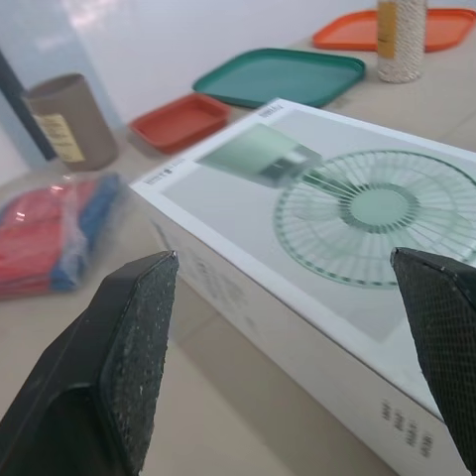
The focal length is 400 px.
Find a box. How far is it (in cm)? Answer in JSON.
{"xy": [366, 239], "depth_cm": 18.8}
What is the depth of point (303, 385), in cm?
22.5
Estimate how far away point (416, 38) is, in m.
0.500
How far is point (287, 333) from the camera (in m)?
0.193
